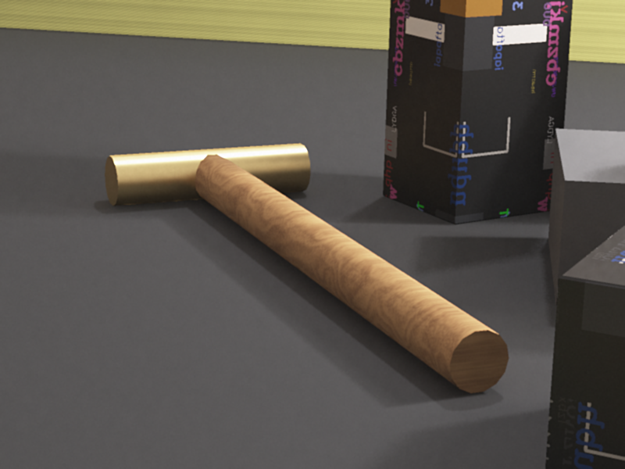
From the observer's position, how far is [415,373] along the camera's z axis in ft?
1.98

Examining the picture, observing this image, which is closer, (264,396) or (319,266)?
(264,396)

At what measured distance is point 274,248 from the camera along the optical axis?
73.9 centimetres

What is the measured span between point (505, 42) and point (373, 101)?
0.35 meters

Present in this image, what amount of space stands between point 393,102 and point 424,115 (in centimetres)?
3.0

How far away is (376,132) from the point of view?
1.04m

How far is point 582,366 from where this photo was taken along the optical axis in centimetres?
46.0

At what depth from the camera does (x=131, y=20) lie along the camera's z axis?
1428mm

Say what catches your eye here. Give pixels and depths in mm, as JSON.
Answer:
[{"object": "hammer", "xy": [316, 248], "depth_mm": 692}]

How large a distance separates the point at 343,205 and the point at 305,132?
0.19 m

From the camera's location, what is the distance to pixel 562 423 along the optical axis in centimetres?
46.7

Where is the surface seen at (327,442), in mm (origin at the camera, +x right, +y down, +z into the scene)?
(5, 71, 535)

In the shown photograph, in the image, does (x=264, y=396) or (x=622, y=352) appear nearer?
(x=622, y=352)

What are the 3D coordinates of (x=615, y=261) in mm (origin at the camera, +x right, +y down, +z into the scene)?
(92, 8, 472)

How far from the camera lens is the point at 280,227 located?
0.73 m

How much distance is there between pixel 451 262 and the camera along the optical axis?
749mm

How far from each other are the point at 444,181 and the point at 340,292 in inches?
6.71

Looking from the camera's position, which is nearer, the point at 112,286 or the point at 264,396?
the point at 264,396
